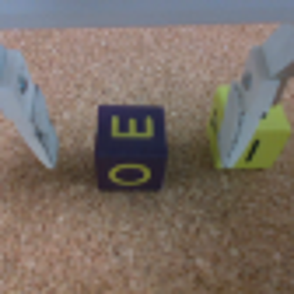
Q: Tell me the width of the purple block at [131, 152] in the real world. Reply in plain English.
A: The true width of the purple block at [131, 152] is 1.3 in.
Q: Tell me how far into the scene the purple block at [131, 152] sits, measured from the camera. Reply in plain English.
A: Seen from the camera, the purple block at [131, 152] lies at a depth of 7.0 in.
